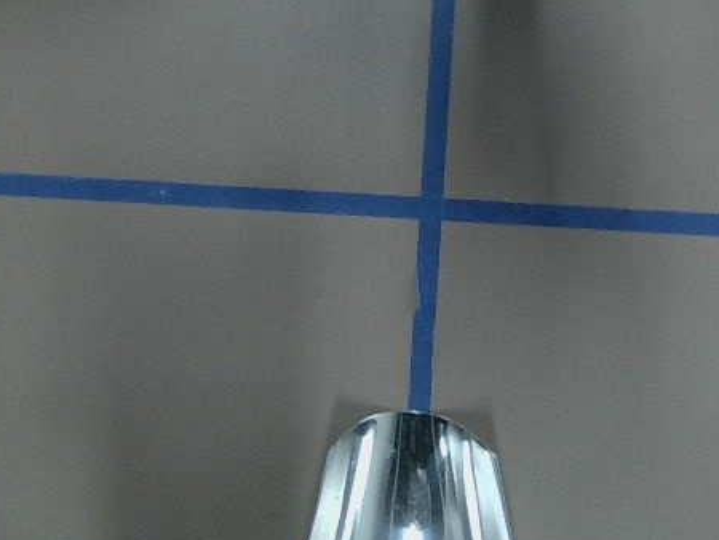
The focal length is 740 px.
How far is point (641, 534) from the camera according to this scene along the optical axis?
0.313 m

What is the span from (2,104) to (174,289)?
11.2 cm

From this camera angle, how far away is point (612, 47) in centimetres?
32.3

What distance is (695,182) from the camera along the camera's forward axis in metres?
0.319

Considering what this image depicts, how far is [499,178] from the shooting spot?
323mm

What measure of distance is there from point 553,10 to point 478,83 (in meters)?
0.046

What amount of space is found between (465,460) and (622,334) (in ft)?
0.289

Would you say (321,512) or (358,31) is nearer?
(321,512)

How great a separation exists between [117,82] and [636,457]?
11.05 inches

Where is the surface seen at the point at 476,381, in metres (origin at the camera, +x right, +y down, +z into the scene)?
(0.051, 0.049, 0.319)

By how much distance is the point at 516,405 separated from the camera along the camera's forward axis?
0.318 meters

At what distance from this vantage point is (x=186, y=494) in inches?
12.72

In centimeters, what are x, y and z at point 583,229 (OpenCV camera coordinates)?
(9.8, -1.8, 32.0)

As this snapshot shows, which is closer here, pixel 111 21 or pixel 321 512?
pixel 321 512

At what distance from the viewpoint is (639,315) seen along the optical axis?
317 millimetres

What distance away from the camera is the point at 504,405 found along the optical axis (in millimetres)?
318

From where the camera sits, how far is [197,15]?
0.333m

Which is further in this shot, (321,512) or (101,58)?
(101,58)

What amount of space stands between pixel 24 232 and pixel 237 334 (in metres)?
0.104

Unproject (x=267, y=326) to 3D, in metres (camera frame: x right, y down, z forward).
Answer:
(-0.040, 0.025, 0.325)

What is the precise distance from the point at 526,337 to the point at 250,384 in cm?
12.3
